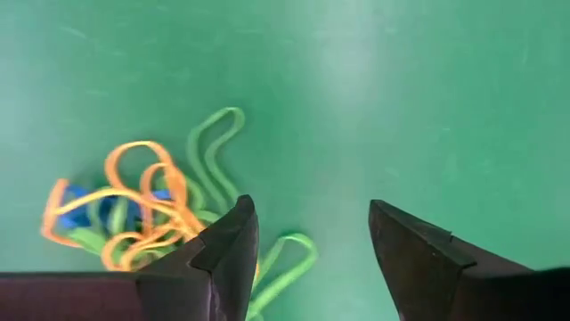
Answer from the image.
Q: Give me the range from the camera to the surface at (109, 20).
A: about 6.3 in
Q: The surface at (38, 187) — depth?
A: about 7.2 in
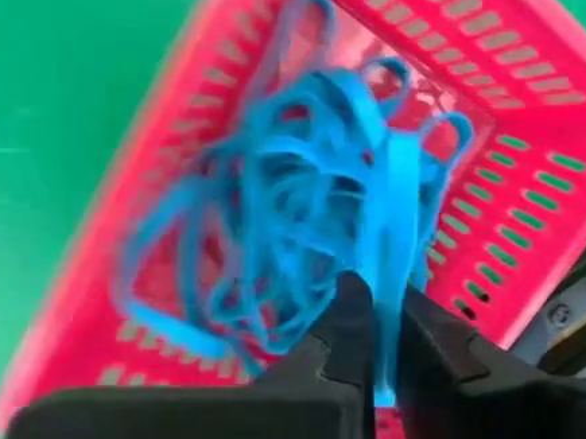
Q: Give me the range from the camera to the surface at (123, 366).
A: about 5.4 in
Q: The surface at (530, 296) — depth?
A: about 4.7 in
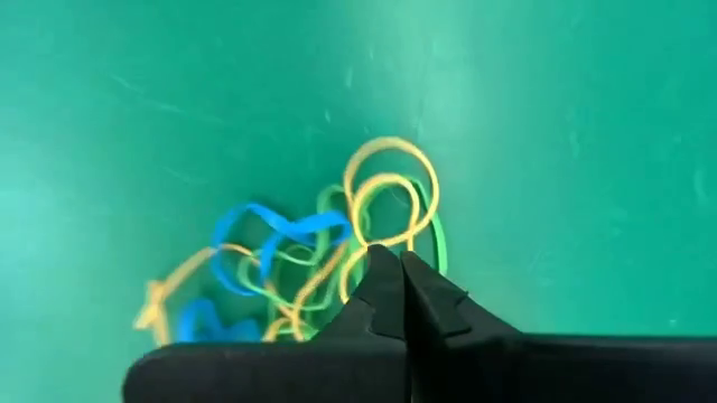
Q: Give me the range from the camera to the surface at (34, 122).
A: about 6.2 in
Q: The surface at (139, 30) — depth?
A: about 6.0 in
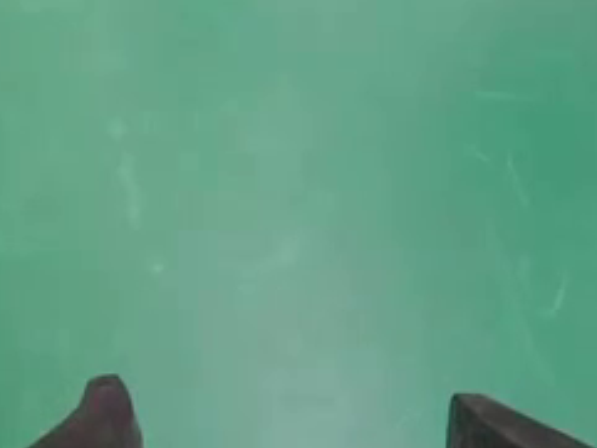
Q: Give me the range from the camera to the surface at (407, 224).
A: about 9.4 in
Q: The surface at (476, 288) — depth?
A: about 9.1 in
